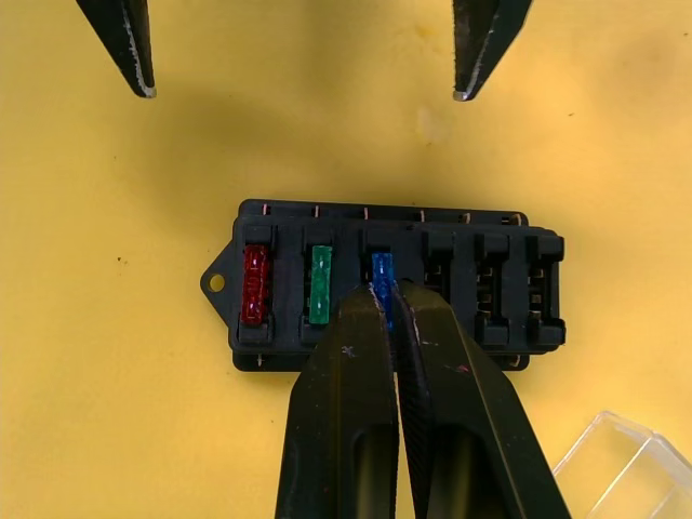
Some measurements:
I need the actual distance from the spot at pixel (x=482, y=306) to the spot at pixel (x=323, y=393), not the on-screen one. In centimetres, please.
They're about 7.4cm apart.
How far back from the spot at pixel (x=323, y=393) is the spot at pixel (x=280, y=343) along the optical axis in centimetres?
The spot at pixel (x=280, y=343) is farther by 5.0cm.
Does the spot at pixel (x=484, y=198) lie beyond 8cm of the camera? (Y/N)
Y
